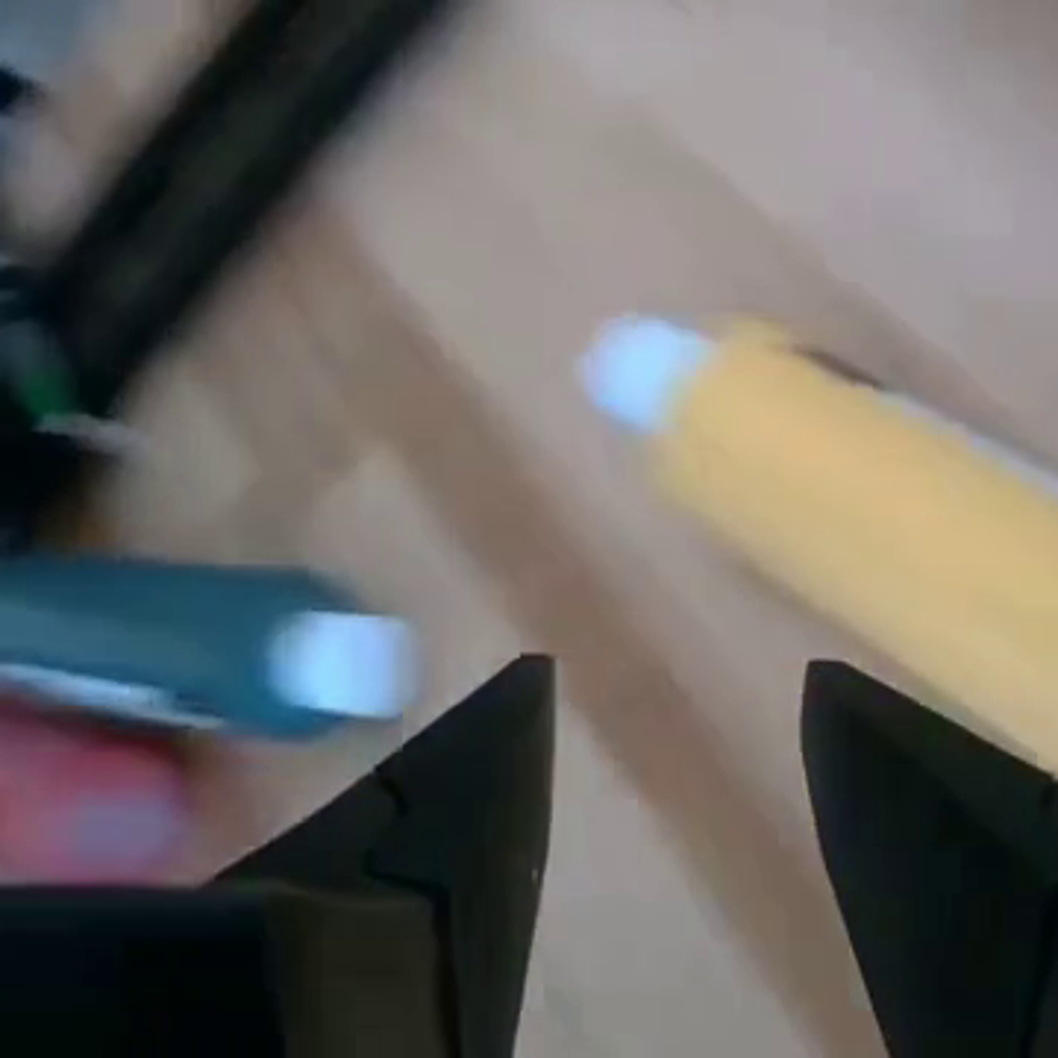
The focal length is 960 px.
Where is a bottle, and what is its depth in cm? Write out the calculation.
Position in the image: (977, 574)
Endpoints: (911, 671), (1019, 462)
Apparent span = sqrt((1019 - 911)^2 + (671 - 462)^2) = 235 px
Physical span ≈ 4.7 cm
Distance = focal length * physical span / apparent span = 960 * 4.7 / 235 = 19.2 cm
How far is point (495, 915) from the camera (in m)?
0.074
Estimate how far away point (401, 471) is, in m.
0.303
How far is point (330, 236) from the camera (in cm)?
33.9
